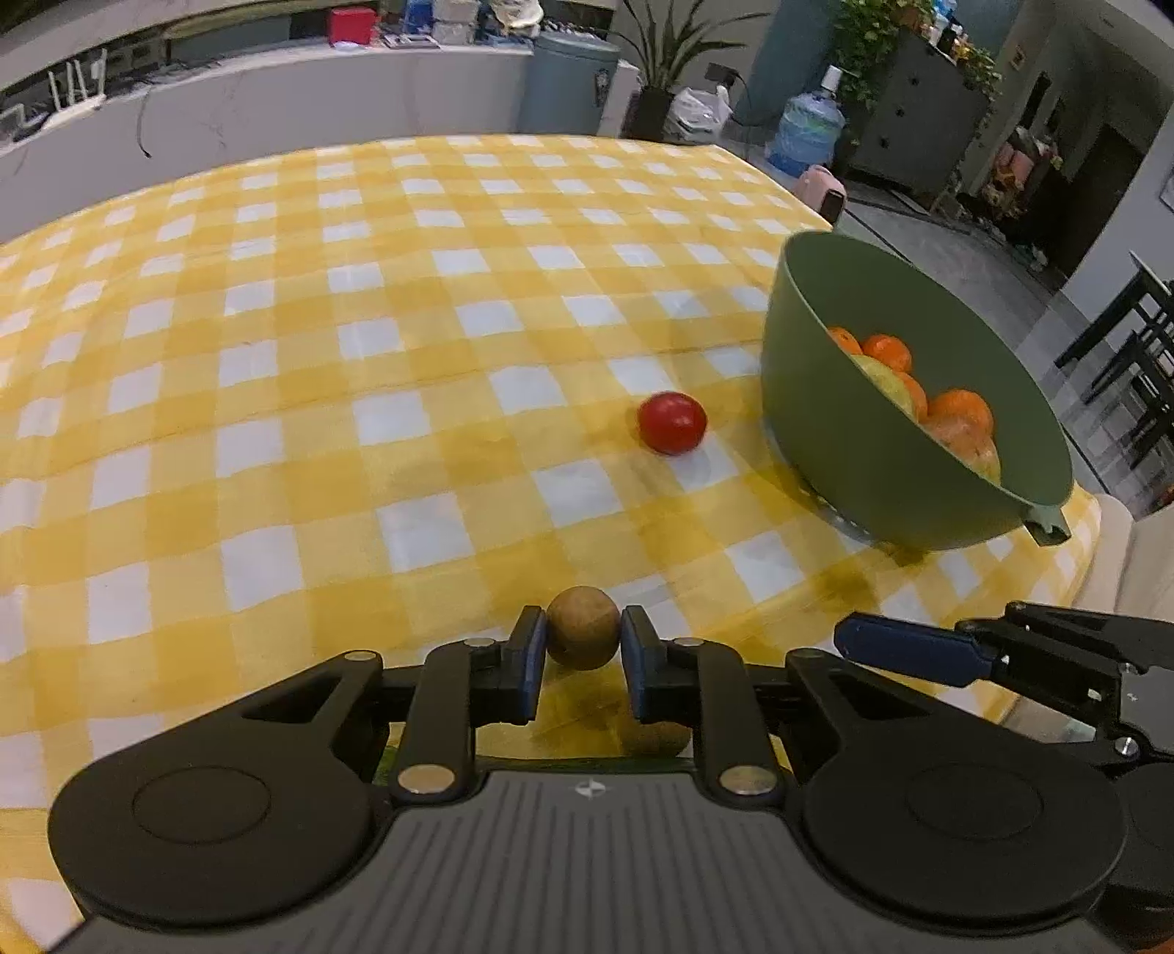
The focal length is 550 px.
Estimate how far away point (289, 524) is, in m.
0.182
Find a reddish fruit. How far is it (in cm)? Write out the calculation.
Position in the image: (670, 419)
Edges: (637, 423), (706, 423)
Size in pixels = 706 - 637 = 69 px
Actual size ≈ 3.1 cm
Distance from the camera = focal length · actual size / size in pixels = 550 · 3.1 / 69 = 24.7 cm
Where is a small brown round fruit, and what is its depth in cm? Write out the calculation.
Position in the image: (580, 617)
Edges: (583, 586), (583, 670)
Size in pixels = 670 - 586 = 84 px
Actual size ≈ 2.3 cm
Distance from the camera = focal length · actual size / size in pixels = 550 · 2.3 / 84 = 15.1 cm
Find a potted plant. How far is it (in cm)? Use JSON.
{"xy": [666, 48], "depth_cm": 147.8}
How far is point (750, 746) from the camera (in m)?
0.068
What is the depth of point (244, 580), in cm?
16.5
